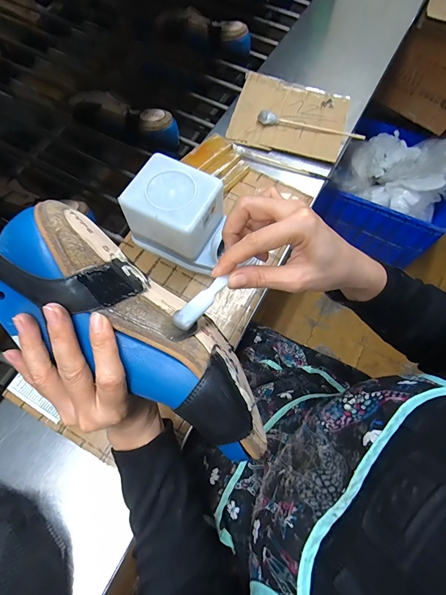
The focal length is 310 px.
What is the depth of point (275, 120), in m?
0.566
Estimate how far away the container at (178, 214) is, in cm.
45.0
